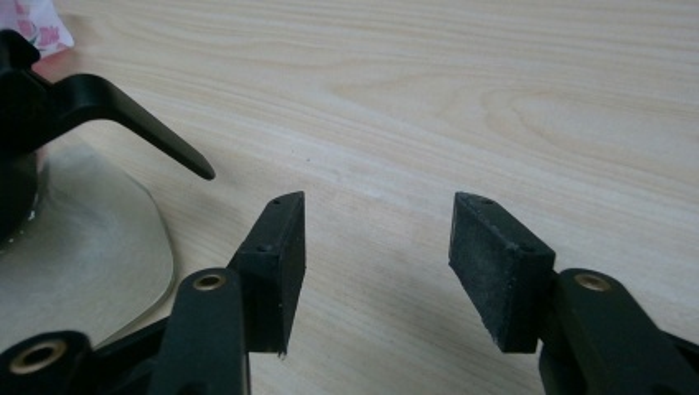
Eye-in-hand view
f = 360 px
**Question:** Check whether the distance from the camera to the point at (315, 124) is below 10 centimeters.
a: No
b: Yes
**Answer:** a

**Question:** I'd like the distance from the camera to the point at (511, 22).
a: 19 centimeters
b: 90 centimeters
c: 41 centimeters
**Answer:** a

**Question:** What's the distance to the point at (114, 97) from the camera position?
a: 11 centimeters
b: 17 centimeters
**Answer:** a

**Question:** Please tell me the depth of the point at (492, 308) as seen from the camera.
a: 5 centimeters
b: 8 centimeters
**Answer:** b

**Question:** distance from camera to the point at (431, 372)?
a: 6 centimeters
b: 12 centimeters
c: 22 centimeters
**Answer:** b

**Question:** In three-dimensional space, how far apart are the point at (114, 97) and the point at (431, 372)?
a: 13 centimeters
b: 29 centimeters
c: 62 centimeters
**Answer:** a

